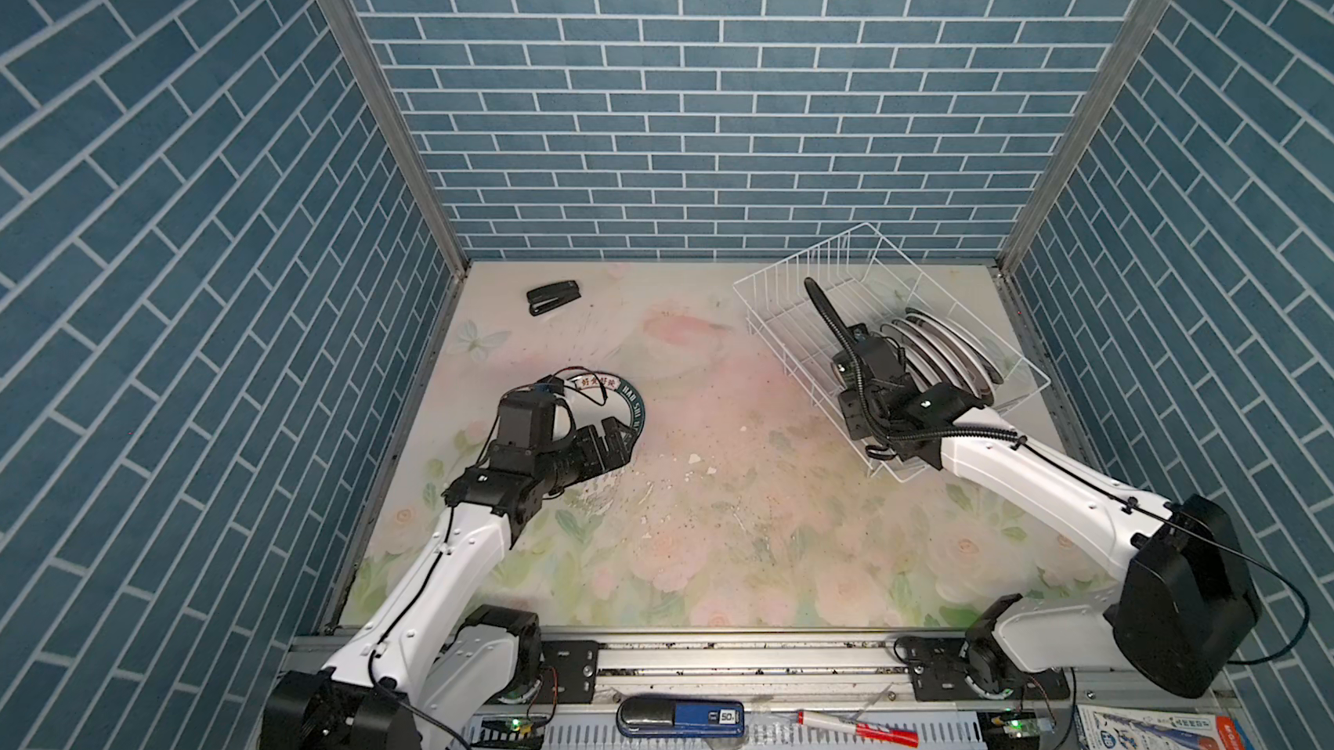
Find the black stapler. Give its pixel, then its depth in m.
(544, 299), 1.135 m
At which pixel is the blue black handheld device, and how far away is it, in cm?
(657, 716), 67.8 cm
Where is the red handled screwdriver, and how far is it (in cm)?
(881, 733), 70.4 cm
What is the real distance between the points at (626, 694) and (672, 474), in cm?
30.3
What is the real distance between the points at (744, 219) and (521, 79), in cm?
48.9
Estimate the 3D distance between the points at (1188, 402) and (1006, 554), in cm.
33.0
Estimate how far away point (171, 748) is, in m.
0.601
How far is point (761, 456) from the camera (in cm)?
95.5
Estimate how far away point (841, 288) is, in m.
1.160
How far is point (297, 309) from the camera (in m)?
0.782
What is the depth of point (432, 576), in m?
0.493
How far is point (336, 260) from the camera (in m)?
0.867
